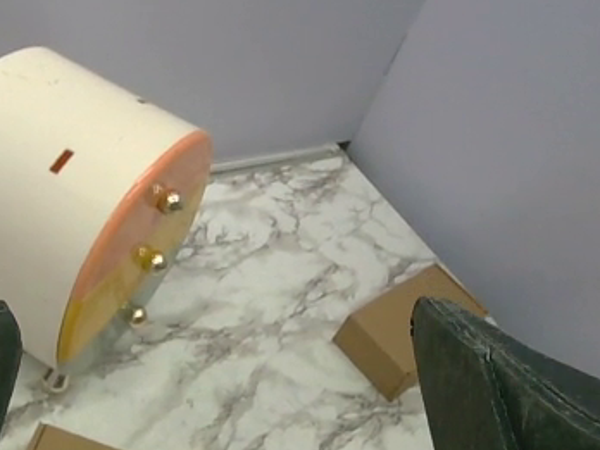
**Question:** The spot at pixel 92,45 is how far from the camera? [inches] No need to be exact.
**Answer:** That's 27 inches.

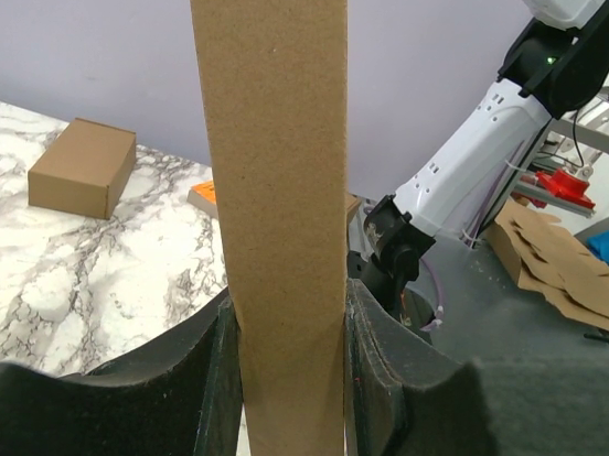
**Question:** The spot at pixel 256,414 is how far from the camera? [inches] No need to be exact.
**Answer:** That's 5 inches.

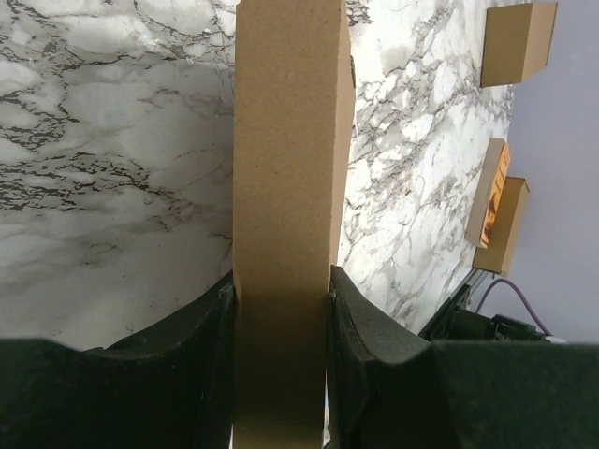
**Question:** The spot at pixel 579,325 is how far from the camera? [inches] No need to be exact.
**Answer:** That's 30 inches.

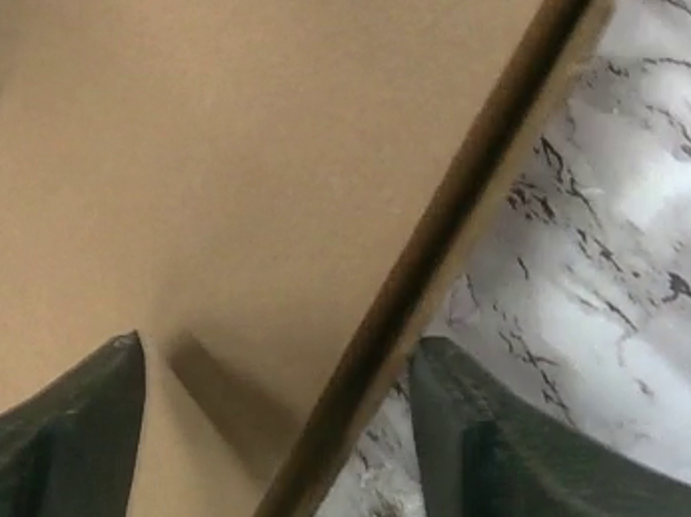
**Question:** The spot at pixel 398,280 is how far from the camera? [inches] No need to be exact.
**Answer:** That's 6 inches.

